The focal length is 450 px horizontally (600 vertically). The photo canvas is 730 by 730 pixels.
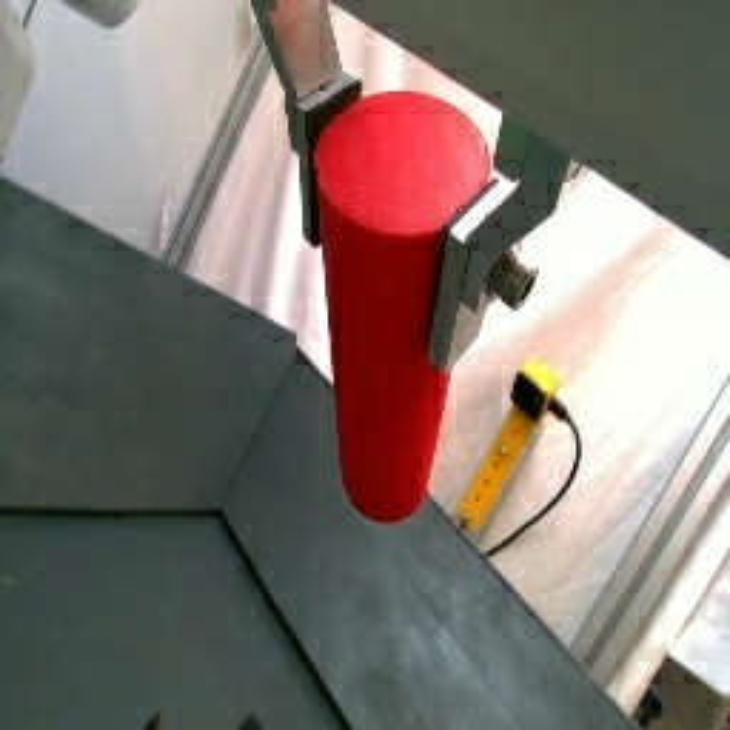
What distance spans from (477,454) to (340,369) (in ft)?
1.66

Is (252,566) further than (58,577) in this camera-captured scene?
Yes

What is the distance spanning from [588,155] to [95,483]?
453 millimetres

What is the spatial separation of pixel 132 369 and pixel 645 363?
1.940 feet

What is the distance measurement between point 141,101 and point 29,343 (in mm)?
694

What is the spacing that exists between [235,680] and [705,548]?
1.572ft

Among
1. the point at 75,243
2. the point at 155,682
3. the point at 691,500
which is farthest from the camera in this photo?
the point at 691,500

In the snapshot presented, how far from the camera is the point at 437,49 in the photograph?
0.261 ft

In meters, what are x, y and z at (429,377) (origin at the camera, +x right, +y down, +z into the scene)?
(0.024, 0.002, 0.151)

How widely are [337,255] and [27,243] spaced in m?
0.39

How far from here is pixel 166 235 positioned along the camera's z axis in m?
1.01

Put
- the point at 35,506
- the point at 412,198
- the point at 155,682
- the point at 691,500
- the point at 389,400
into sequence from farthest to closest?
the point at 691,500
the point at 35,506
the point at 155,682
the point at 389,400
the point at 412,198

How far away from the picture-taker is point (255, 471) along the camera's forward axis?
561 millimetres

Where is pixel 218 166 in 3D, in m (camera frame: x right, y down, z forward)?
(-0.310, -0.339, 0.997)

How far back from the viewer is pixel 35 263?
1.270ft

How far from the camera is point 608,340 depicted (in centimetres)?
57.0

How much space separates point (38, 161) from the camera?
2.681ft

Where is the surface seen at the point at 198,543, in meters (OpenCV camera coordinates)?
(-0.170, 0.142, 0.479)

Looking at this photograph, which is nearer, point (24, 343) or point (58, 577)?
point (58, 577)

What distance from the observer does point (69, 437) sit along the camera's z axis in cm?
39.5

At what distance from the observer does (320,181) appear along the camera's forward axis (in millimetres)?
124

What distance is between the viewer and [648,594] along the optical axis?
471mm

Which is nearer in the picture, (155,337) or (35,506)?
(35,506)
